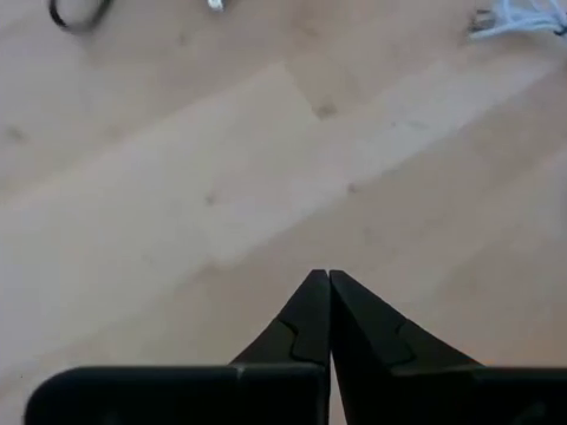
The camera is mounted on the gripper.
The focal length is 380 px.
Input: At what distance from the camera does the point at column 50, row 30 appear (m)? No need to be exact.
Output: 0.23 metres.
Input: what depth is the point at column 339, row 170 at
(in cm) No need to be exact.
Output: 24 centimetres.
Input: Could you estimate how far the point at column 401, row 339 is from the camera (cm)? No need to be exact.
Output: 7 centimetres.
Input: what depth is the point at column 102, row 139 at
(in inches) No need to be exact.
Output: 9 inches.
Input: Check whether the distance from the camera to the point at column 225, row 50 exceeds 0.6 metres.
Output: No.
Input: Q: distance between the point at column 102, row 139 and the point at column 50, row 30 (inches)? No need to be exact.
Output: 3 inches.
